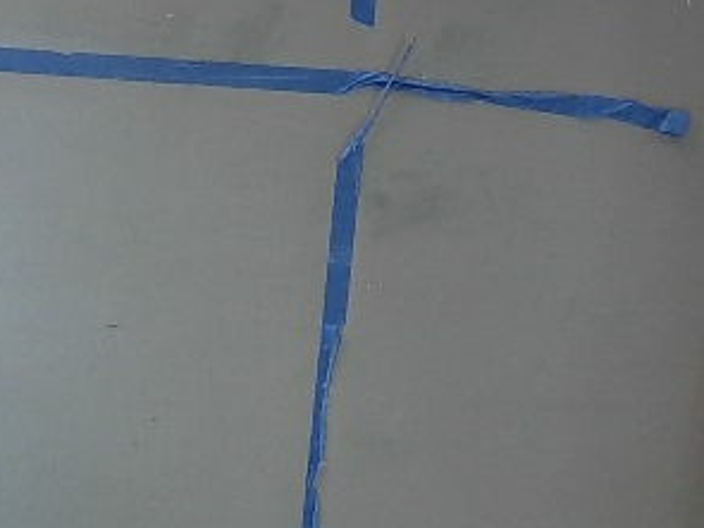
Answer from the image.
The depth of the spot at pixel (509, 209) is 46.2 centimeters.
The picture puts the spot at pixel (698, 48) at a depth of 45.6 centimeters.
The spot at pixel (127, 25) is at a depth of 42.8 centimeters.
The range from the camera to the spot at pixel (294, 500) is 47.9 centimeters.
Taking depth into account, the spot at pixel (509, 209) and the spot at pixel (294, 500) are 15.2 centimeters apart.
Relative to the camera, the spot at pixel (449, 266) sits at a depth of 46.4 centimeters.
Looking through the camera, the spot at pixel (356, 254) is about 45.9 centimeters away.
